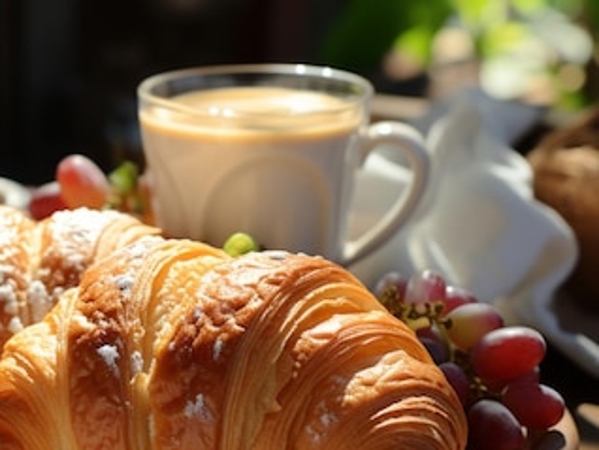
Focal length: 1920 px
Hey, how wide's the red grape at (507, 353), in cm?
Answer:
1.8 centimeters
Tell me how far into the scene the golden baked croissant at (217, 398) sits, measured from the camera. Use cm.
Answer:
57.4 centimeters
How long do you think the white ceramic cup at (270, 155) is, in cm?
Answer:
11.3 centimeters
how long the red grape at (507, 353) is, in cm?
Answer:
2.5 centimeters
